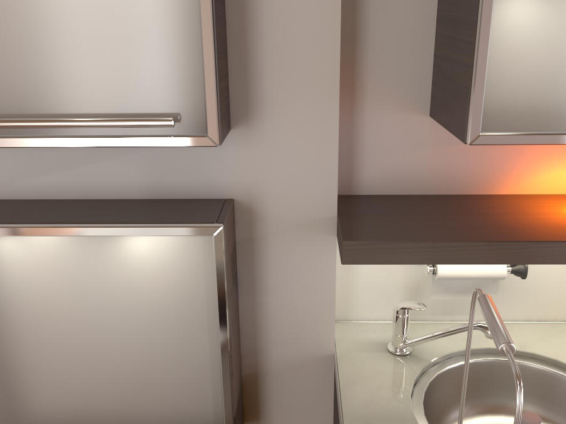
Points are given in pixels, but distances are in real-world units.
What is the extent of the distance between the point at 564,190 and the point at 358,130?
52cm

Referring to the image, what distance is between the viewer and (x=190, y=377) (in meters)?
1.19

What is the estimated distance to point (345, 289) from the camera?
1.45 metres

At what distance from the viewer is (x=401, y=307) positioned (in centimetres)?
129

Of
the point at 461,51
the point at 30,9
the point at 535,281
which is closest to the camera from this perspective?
the point at 30,9

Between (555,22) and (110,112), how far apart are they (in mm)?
783

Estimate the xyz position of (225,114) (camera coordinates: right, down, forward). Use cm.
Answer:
(-11, -19, 108)

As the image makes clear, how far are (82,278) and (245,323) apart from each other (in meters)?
0.39

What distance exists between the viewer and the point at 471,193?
1353 millimetres

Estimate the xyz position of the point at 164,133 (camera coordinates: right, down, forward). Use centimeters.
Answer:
(-21, -14, 101)

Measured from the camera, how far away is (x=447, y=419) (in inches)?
51.6

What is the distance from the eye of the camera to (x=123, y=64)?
0.97 m

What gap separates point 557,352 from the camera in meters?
1.33

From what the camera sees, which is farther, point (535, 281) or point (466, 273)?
point (535, 281)

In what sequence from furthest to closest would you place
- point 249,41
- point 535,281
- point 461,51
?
point 535,281, point 249,41, point 461,51

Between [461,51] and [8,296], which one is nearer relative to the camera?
[461,51]

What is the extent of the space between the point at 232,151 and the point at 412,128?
434mm

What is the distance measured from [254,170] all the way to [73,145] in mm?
365

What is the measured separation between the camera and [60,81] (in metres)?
0.99

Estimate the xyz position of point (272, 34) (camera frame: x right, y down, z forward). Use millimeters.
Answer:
(-21, -350, 1102)

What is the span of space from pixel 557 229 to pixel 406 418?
1.60 ft

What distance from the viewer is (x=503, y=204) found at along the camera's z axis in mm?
1282

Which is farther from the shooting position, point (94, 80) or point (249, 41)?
point (249, 41)
